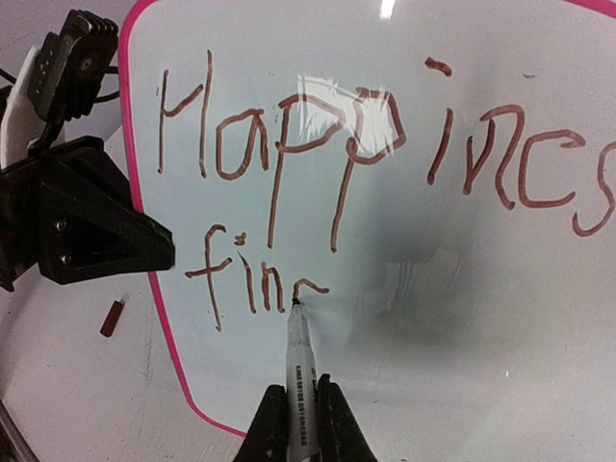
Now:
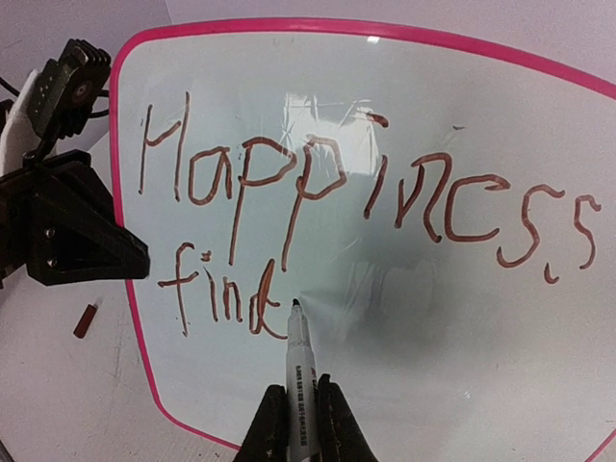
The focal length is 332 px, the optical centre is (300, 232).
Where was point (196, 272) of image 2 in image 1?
[229, 259]
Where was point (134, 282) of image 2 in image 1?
[158, 274]
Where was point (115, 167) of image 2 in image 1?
[129, 145]
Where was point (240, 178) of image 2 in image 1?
[277, 144]
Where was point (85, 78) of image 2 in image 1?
[90, 50]
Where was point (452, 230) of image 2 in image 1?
[527, 195]
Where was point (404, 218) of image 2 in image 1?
[474, 183]
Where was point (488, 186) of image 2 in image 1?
[563, 143]
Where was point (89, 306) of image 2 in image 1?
[115, 302]
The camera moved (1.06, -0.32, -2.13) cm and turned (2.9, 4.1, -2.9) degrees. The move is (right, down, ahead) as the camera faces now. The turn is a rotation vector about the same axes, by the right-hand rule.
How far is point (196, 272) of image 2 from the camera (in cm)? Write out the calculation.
In image 1: (229, 259)
Lens distortion: small
Corrected for the turn = (229, 259) rotated by (-2.9, -4.1, 2.9) degrees = (202, 272)
Parallax in x = 202 − 196 = 6 px, too small to triangulate
Estimated depth ≈ 16.5 cm
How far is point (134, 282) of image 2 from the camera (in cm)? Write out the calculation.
In image 1: (158, 274)
Lens distortion: too large to triangulate
Estimated depth ≈ 18.3 cm
